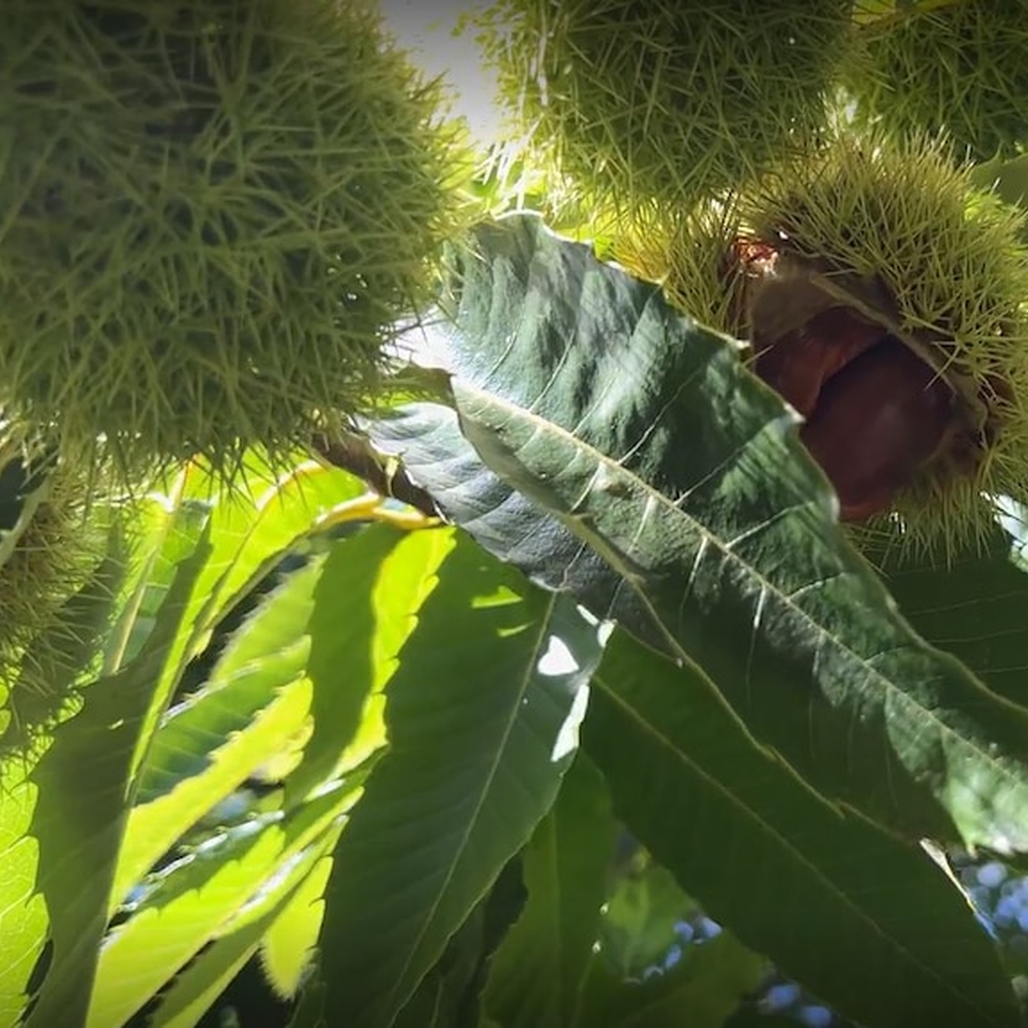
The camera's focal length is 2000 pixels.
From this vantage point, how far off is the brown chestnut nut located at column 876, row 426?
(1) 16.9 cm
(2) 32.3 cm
2
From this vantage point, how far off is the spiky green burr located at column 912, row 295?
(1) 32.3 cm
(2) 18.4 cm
1
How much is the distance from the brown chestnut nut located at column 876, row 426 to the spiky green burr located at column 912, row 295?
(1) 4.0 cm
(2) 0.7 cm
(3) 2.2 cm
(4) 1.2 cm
3
